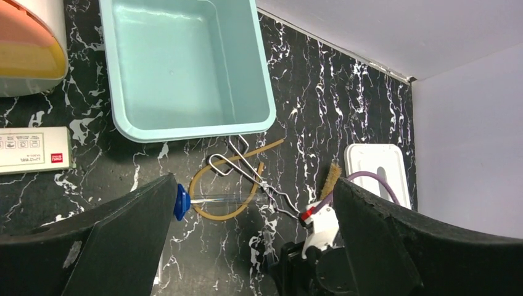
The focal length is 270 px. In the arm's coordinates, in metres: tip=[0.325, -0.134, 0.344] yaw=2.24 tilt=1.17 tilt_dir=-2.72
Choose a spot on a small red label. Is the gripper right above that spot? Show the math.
Small red label: pixel (57, 158)
Going straight down, the gripper lands at: (152, 200)
Gap right in the image: about -0.131 m
Gap up in the image: about 0.051 m
Image right, in the arm's axes = (cos(yaw), sin(yaw)) = (cos(2.24), sin(2.24)) = (-0.620, 0.784)
Image up, in the arm's axes = (-sin(yaw), cos(yaw)) = (-0.784, -0.620)
Move = gap right * image right + gap up * image up = -0.131 * (-0.620, 0.784) + 0.051 * (-0.784, -0.620) = (0.041, -0.134) m
Target = tip + move = (0.325, -0.134) + (0.041, -0.134) = (0.366, -0.268) m
Distance to move = sqrt(0.041^2 + (-0.134)^2) = 0.140 m
Lined up (within 0.02 m)? 0.140 >= 0.02, so no
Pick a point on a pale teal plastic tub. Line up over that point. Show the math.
Pale teal plastic tub: pixel (191, 92)
Going straight down, the gripper lands at: (152, 200)
Gap right in the image: about 0.048 m
Gap up in the image: about 0.196 m
Image right, in the arm's axes = (cos(yaw), sin(yaw)) = (cos(2.24), sin(2.24)) = (-0.620, 0.784)
Image up, in the arm's axes = (-sin(yaw), cos(yaw)) = (-0.784, -0.620)
Move = gap right * image right + gap up * image up = 0.048 * (-0.620, 0.784) + 0.196 * (-0.784, -0.620) = (-0.183, -0.084) m
Target = tip + move = (0.325, -0.134) + (-0.183, -0.084) = (0.142, -0.218) m
Distance to move = sqrt((-0.183)^2 + (-0.084)^2) = 0.201 m
Lined up before the move (within 0.02 m)? 0.201 >= 0.02, so no
